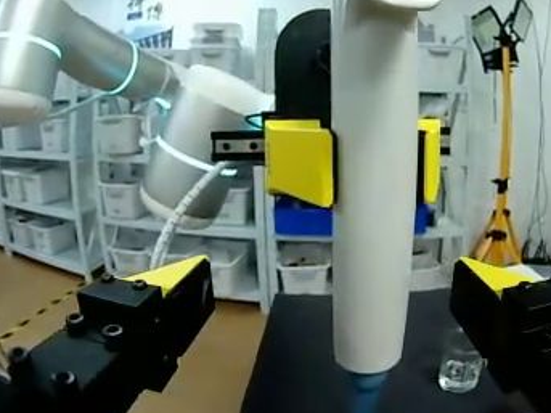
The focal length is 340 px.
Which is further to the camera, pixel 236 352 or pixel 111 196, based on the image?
pixel 111 196

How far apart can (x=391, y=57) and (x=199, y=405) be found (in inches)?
61.37

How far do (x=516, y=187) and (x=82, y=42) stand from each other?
2714 millimetres

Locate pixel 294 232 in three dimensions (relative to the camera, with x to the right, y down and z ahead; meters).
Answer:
(0.104, 0.142, 1.878)

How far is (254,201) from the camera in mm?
2098

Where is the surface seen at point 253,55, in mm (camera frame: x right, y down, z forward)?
(-173, -988, 2096)

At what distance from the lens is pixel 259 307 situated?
2.130m

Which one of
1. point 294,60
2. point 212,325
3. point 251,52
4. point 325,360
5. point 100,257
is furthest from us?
point 100,257

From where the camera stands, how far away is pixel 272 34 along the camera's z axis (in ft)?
5.594

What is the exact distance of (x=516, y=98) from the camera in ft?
6.449

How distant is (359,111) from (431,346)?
21.59 inches

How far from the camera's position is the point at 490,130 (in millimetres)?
2062

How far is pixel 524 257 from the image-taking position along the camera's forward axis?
7.228ft

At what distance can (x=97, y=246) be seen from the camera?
241.7 centimetres

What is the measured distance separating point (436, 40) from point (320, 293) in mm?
1894

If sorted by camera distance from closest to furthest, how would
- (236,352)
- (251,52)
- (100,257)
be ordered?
(236,352)
(251,52)
(100,257)

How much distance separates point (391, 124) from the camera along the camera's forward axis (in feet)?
0.255

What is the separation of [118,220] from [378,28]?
2.316 meters

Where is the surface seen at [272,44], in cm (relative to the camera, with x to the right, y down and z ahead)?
(-3.9, -88.2, 171.7)

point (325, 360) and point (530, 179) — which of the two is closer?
point (325, 360)

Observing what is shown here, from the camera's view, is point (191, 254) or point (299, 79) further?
point (191, 254)

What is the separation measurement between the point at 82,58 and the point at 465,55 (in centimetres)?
189.1

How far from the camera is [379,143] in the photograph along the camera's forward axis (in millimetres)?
79
